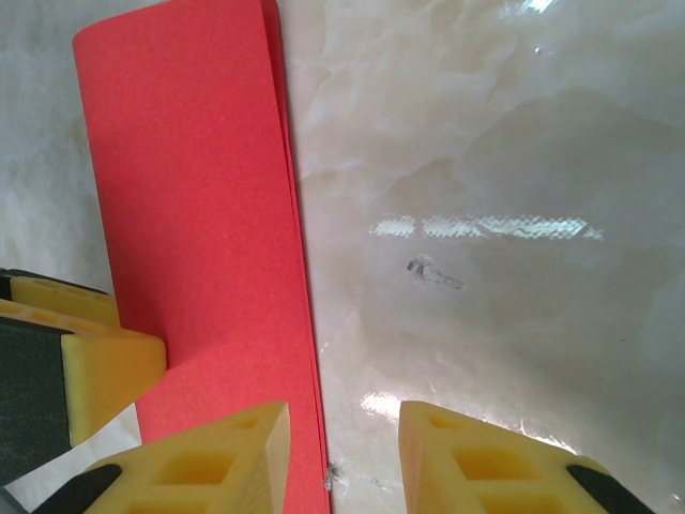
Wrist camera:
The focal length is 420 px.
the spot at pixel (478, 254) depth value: 10.7 cm.
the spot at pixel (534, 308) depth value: 10.1 cm.
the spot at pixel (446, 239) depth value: 11.2 cm.
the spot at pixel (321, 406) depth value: 14.3 cm.
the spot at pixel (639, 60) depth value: 8.5 cm.
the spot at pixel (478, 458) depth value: 7.1 cm.
